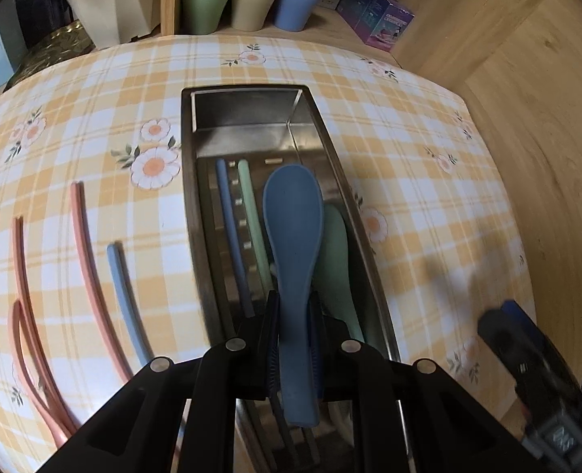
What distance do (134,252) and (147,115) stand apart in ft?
0.40

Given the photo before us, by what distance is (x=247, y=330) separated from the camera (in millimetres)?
90

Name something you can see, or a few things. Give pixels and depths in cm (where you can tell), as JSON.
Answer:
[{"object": "wooden wall", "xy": [537, 126]}, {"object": "green spoon", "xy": [336, 256], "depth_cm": 14.3}, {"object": "long steel tray", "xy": [245, 90], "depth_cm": 15.7}, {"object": "pink spoon", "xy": [24, 369]}, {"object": "white flower pot", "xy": [104, 1]}, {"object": "blue chopstick", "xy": [124, 293], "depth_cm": 12.8}]

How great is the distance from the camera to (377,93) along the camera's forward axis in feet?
0.89

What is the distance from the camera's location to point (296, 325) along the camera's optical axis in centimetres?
11.4

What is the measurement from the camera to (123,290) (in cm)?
12.8

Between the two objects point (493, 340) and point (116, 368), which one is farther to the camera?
point (116, 368)

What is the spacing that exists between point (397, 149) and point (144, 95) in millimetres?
263

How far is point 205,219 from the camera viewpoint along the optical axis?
0.16 meters

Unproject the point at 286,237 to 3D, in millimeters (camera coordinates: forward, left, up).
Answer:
(141, 3, 0)

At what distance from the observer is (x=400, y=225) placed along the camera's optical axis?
0.21 metres

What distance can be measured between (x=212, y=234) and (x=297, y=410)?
0.378 ft

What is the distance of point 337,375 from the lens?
0.228 ft

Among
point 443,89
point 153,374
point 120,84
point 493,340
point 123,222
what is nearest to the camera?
point 153,374

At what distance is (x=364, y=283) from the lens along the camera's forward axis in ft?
0.45

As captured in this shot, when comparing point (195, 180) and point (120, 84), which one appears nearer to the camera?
point (195, 180)

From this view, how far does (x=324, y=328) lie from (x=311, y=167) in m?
0.12

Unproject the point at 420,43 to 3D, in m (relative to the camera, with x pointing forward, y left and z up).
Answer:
(0.308, -0.239, 0.354)
